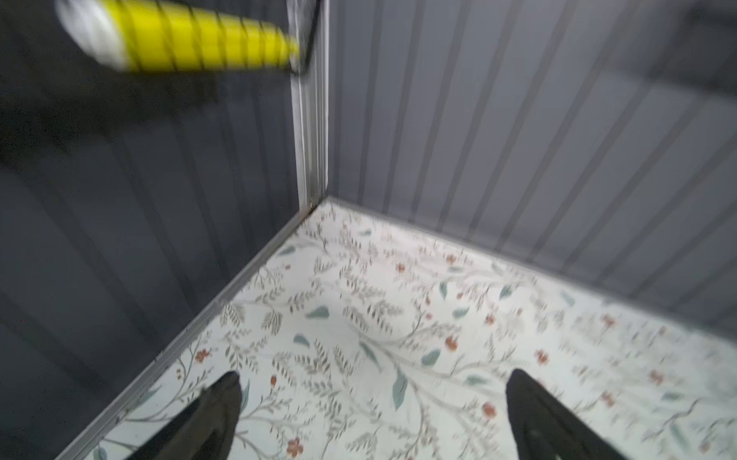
### I need to know which is nearer the camera, the surface at [283, 67] or the surface at [198, 232].
the surface at [283, 67]

### For the surface at [598, 108] and the surface at [158, 158], whose distance to the camera is larger?
The surface at [598, 108] is more distant.

### How far back from the lens is the surface at [659, 45]? Answer in centimetres.
About 29.0 cm.

### Not the pixel distance, the real one: how far is the surface at [590, 105] from the surface at [198, 232]? Answer in centimetres.
Just about 51.8 cm.

### What's the as-the-crow-flies distance from the surface at [659, 45] to the surface at [283, 67]? Answer in centimetres.
Approximately 40.2 cm.

### Is the surface at [590, 105] in excess of 70 cm from the lens?
No

### Tell me the distance between the camera and the surface at [521, 39]. Answer in centimetres.
Close to 33.1 cm.

### How distant is the surface at [598, 108] from the surface at [521, 39]? Answer in centimetres.
12.8 cm or so.

